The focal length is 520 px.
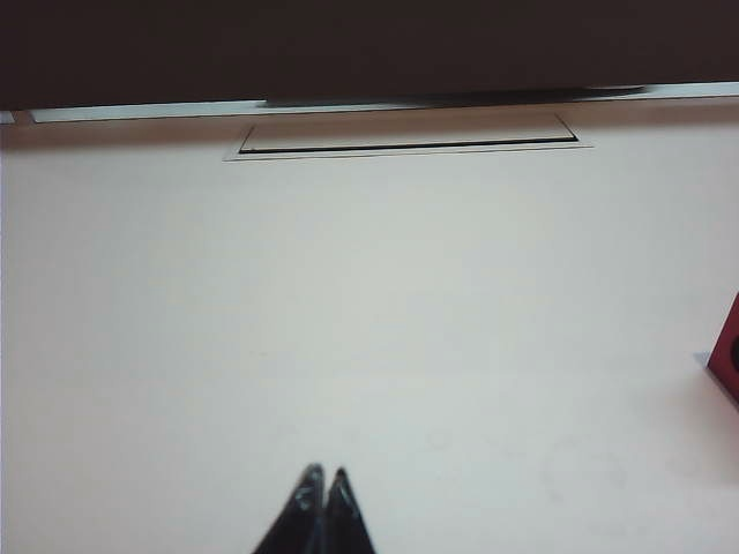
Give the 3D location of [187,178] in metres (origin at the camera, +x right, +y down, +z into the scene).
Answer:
(-0.198, -0.104, 0.544)

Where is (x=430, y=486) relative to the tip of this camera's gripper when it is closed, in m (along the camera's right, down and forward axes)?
(0.033, 0.058, 0.146)

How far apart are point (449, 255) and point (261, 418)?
0.629 feet

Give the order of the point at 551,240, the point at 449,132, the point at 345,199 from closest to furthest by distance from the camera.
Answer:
the point at 551,240 < the point at 345,199 < the point at 449,132

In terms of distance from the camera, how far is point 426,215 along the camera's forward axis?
1.498ft

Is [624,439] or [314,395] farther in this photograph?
[314,395]

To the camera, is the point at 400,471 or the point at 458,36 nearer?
the point at 400,471

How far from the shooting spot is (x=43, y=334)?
13.55 inches

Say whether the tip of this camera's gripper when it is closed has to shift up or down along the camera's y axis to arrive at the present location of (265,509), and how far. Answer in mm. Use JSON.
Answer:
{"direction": "down", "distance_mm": 66}

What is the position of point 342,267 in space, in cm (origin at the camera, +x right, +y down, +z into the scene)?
(-2.8, -0.9, 39.4)

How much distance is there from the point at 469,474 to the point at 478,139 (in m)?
0.440

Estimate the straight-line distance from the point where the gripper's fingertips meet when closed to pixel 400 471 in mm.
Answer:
164

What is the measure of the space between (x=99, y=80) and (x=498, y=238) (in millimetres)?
552

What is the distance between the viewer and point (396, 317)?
0.342 m

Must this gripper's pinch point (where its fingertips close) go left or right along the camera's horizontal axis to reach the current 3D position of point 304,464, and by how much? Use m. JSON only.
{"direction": "left", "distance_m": 0.027}

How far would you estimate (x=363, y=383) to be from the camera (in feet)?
0.968

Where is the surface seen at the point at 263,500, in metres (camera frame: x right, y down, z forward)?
(-0.052, 0.101, 0.239)

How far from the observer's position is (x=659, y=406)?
27.3cm

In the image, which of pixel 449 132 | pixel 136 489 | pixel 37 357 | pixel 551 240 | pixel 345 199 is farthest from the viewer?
pixel 449 132

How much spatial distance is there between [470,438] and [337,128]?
1.575ft

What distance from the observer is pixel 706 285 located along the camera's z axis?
1.168 feet

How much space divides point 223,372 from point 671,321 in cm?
27.5

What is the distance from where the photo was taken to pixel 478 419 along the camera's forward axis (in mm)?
271

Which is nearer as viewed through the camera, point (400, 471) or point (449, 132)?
point (400, 471)

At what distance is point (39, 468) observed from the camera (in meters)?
0.259

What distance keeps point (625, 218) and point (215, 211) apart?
0.356 metres

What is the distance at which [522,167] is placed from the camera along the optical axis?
527 mm
